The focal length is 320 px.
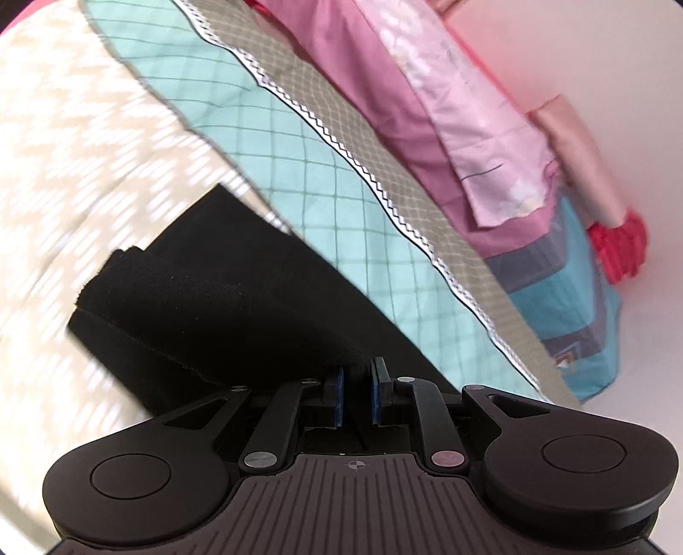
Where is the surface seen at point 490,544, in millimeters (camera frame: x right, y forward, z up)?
(23, 37, -42)

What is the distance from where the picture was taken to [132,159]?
153 mm

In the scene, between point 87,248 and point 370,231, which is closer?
point 87,248

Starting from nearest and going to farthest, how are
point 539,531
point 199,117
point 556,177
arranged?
point 539,531
point 199,117
point 556,177

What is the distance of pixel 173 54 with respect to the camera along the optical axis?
172 mm

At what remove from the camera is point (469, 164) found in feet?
2.063

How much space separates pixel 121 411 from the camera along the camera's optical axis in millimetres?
124

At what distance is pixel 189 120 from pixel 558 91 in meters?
1.246

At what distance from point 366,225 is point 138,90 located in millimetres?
209

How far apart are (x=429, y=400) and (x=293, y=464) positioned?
0.042 metres

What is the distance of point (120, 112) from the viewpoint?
0.148 m

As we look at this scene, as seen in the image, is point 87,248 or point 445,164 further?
point 445,164

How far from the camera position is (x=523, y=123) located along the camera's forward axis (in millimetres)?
766

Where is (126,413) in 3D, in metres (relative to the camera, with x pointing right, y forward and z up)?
(-0.116, 0.125, -0.063)

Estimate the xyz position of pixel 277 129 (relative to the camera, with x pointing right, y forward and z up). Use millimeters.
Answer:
(-56, 213, 120)

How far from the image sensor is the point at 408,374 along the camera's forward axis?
0.789 feet

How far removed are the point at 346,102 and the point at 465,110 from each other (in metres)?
0.435

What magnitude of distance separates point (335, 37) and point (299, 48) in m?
0.087

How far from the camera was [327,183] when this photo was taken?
0.753 ft

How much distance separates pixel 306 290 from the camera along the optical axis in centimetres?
20.3

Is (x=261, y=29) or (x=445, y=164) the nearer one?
(x=261, y=29)

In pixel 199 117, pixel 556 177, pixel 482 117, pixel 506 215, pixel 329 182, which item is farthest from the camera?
pixel 556 177

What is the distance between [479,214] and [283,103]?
589 mm
